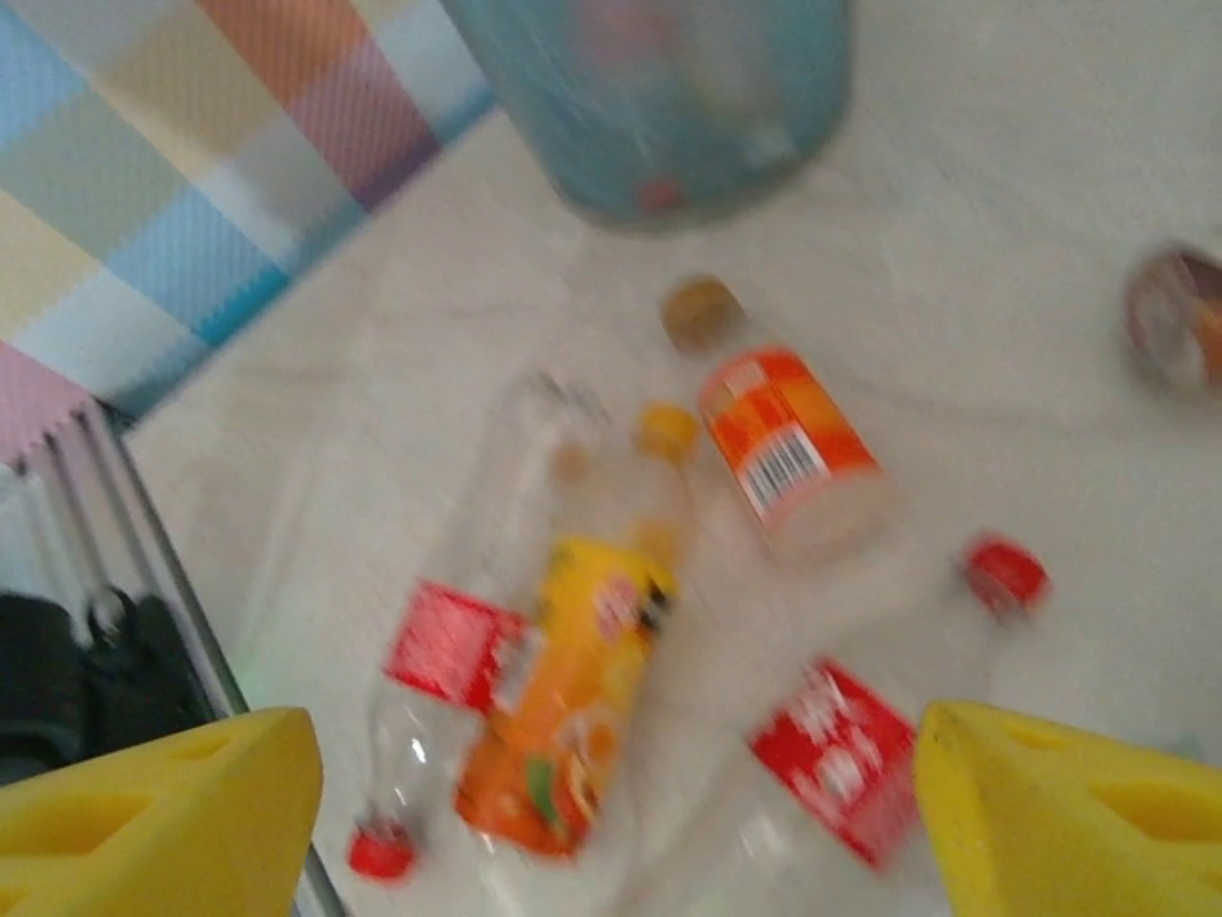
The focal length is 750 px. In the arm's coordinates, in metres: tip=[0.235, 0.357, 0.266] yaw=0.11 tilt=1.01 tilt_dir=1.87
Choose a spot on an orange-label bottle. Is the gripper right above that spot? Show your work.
Orange-label bottle: pixel (793, 447)
Going straight down, the gripper lands at: (794, 848)
Error right in the picture ≈ 0.024 m
Error up in the picture ≈ 0.144 m
Picture right, in the arm's axes = (cos(yaw), sin(yaw)) = (cos(0.11), sin(0.11)) = (0.994, 0.110)
Picture up, in the arm's axes = (-sin(yaw), cos(yaw)) = (-0.110, 0.994)
Move = error right · picture right + error up · picture up = 0.024 · (0.994, 0.110) + 0.144 · (-0.110, 0.994) = (0.008, 0.146) m
Target = tip + move = (0.235, 0.357) + (0.008, 0.146) = (0.243, 0.503) m
Length of the move = √(0.008² + 0.146²) = 0.146 m
Lined up (within 0.02 m)? 0.146 ≥ 0.02, so no
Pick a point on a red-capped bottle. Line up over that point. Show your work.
Red-capped bottle: pixel (831, 744)
Going straight down, the gripper lands at: (794, 848)
Error right in the picture ≈ 0.021 m
Error up in the picture ≈ 0.028 m
Picture right, in the arm's axes = (cos(yaw), sin(yaw)) = (cos(0.11), sin(0.11)) = (0.994, 0.110)
Picture up, in the arm's axes = (-sin(yaw), cos(yaw)) = (-0.110, 0.994)
Move = error right · picture right + error up · picture up = 0.021 · (0.994, 0.110) + 0.028 · (-0.110, 0.994) = (0.018, 0.030) m
Target = tip + move = (0.235, 0.357) + (0.018, 0.030) = (0.253, 0.387) m
Length of the move = √(0.018² + 0.030²) = 0.035 m
Lined up before the move (within 0.02 m)? 0.035 ≥ 0.02, so no
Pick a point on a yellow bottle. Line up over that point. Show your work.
Yellow bottle: pixel (562, 707)
Going straight down, the gripper lands at: (794, 848)
Error right in the picture ≈ -0.079 m
Error up in the picture ≈ 0.049 m
Picture right, in the arm's axes = (cos(yaw), sin(yaw)) = (cos(0.11), sin(0.11)) = (0.994, 0.110)
Picture up, in the arm's axes = (-sin(yaw), cos(yaw)) = (-0.110, 0.994)
Move = error right · picture right + error up · picture up = -0.079 · (0.994, 0.110) + 0.049 · (-0.110, 0.994) = (-0.084, 0.040) m
Target = tip + move = (0.235, 0.357) + (-0.084, 0.040) = (0.151, 0.397) m
Length of the move = √((-0.084)² + 0.040²) = 0.093 m
Lined up before the move (within 0.02 m)? 0.093 ≥ 0.02, so no
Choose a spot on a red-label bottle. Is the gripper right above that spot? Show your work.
Red-label bottle: pixel (430, 669)
Going straight down, the gripper lands at: (794, 848)
Error right in the picture ≈ -0.141 m
Error up in the picture ≈ 0.069 m
Picture right, in the arm's axes = (cos(yaw), sin(yaw)) = (cos(0.11), sin(0.11)) = (0.994, 0.110)
Picture up, in the arm's axes = (-sin(yaw), cos(yaw)) = (-0.110, 0.994)
Move = error right · picture right + error up · picture up = -0.141 · (0.994, 0.110) + 0.069 · (-0.110, 0.994) = (-0.148, 0.053) m
Target = tip + move = (0.235, 0.357) + (-0.148, 0.053) = (0.087, 0.410) m
Length of the move = √((-0.148)² + 0.053²) = 0.157 m
Lined up (within 0.02 m)? 0.157 ≥ 0.02, so no
